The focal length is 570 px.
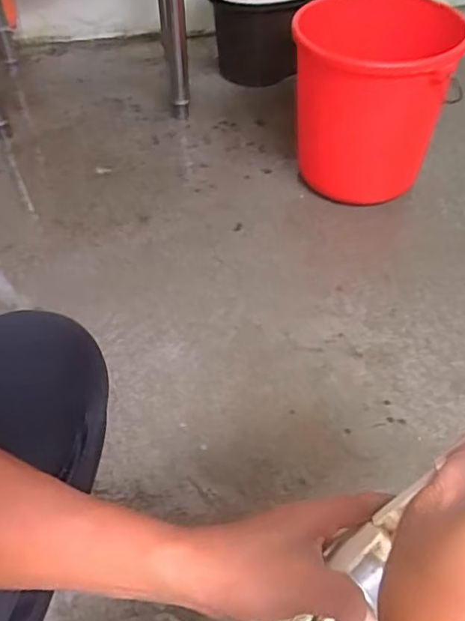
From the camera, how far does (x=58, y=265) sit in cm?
101.8

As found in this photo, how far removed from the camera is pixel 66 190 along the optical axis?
1.216m

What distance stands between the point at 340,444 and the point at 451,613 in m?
0.581

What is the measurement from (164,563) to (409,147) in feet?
2.900

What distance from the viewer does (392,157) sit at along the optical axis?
3.393 ft

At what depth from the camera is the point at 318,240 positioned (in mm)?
1046

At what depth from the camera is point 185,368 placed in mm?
861

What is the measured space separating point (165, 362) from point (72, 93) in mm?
960

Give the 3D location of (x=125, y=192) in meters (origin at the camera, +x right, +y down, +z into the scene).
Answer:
(-0.223, -0.247, 1.170)

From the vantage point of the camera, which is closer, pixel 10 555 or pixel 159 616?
pixel 10 555

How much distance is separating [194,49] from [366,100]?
3.221ft

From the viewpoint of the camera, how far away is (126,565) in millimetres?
351

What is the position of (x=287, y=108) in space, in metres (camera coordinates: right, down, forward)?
(0.140, -0.516, 1.426)

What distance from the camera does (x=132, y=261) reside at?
1.025 m

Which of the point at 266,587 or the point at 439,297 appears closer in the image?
the point at 266,587

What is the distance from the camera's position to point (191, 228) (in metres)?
1.078

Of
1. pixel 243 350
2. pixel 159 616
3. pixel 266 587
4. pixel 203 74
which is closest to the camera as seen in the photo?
pixel 266 587

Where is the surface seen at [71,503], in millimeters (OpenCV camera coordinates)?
(-101, 121, 361)

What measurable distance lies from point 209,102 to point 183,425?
93.3 centimetres

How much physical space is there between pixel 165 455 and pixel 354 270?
0.457m

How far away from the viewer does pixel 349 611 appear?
34.3 cm

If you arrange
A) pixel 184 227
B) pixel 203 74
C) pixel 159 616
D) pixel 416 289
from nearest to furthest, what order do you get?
pixel 159 616
pixel 416 289
pixel 184 227
pixel 203 74

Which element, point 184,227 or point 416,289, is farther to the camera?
point 184,227
